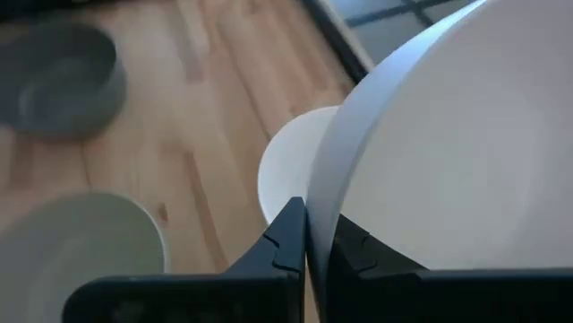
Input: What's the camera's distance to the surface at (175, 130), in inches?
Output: 14.3 in
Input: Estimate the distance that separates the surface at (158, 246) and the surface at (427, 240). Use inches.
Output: 8.6 in
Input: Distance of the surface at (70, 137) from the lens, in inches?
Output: 13.2 in
